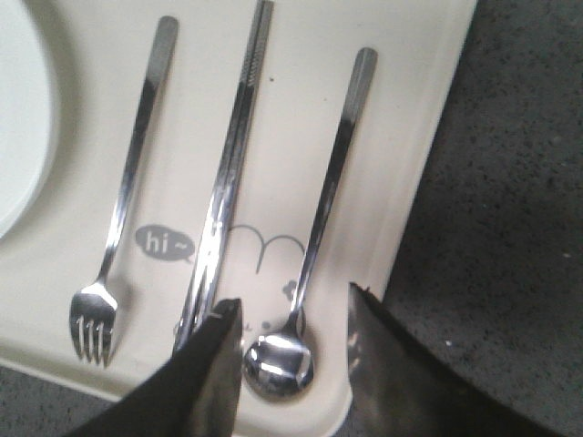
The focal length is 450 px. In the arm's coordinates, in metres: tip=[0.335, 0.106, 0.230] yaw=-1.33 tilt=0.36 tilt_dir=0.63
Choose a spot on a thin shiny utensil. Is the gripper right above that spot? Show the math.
Thin shiny utensil: pixel (221, 207)
Spot straight below the gripper: (329, 265)
Gap right in the picture ≈ -0.054 m
Gap up in the picture ≈ 0.030 m
Picture right, in the arm's axes = (cos(yaw), sin(yaw)) = (cos(-1.33), sin(-1.33)) = (0.238, -0.971)
Picture up, in the arm's axes = (-sin(yaw), cos(yaw)) = (0.971, 0.238)
Move = gap right * picture right + gap up * picture up = -0.054 * (0.238, -0.971) + 0.030 * (0.971, 0.238) = (0.016, 0.060) m
Target = tip + move = (0.335, 0.106) + (0.016, 0.060) = (0.351, 0.166) m
Distance to move = sqrt(0.016^2 + 0.060^2) = 0.062 m
Lined up (within 0.02 m)? 0.062 >= 0.02, so no
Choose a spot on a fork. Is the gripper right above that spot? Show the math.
Fork: pixel (94, 307)
Spot straight below the gripper: (329, 265)
Gap right in the picture ≈ -0.117 m
Gap up in the picture ≈ -0.019 m
Picture right, in the arm's axes = (cos(yaw), sin(yaw)) = (cos(-1.33), sin(-1.33)) = (0.238, -0.971)
Picture up, in the arm's axes = (-sin(yaw), cos(yaw)) = (0.971, 0.238)
Move = gap right * picture right + gap up * picture up = -0.117 * (0.238, -0.971) + (-0.019) * (0.971, 0.238) = (-0.046, 0.109) m
Target = tip + move = (0.335, 0.106) + (-0.046, 0.109) = (0.289, 0.215) m
Distance to move = sqrt((-0.046)^2 + 0.109^2) = 0.118 m
Lined up (within 0.02 m)? 0.118 >= 0.02, so no
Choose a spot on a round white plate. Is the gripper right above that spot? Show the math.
Round white plate: pixel (27, 99)
Spot straight below the gripper: (329, 265)
Gap right in the picture ≈ -0.149 m
Gap up in the picture ≈ 0.086 m
Picture right, in the arm's axes = (cos(yaw), sin(yaw)) = (cos(-1.33), sin(-1.33)) = (0.238, -0.971)
Picture up, in the arm's axes = (-sin(yaw), cos(yaw)) = (0.971, 0.238)
Move = gap right * picture right + gap up * picture up = -0.149 * (0.238, -0.971) + 0.086 * (0.971, 0.238) = (0.048, 0.165) m
Target = tip + move = (0.335, 0.106) + (0.048, 0.165) = (0.383, 0.271) m
Distance to move = sqrt(0.048^2 + 0.165^2) = 0.172 m
Lined up (within 0.02 m)? 0.172 >= 0.02, so no
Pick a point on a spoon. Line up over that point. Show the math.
Spoon: pixel (278, 361)
Spot straight below the gripper: (329, 265)
Gap right in the picture ≈ -0.028 m
Gap up in the picture ≈ -0.050 m
Picture right, in the arm's axes = (cos(yaw), sin(yaw)) = (cos(-1.33), sin(-1.33)) = (0.238, -0.971)
Picture up, in the arm's axes = (-sin(yaw), cos(yaw)) = (0.971, 0.238)
Move = gap right * picture right + gap up * picture up = -0.028 * (0.238, -0.971) + (-0.050) * (0.971, 0.238) = (-0.055, 0.015) m
Target = tip + move = (0.335, 0.106) + (-0.055, 0.015) = (0.280, 0.121) m
Distance to move = sqrt((-0.055)^2 + 0.015^2) = 0.057 m
Lined up to begin with (within 0.02 m)? 0.057 >= 0.02, so no
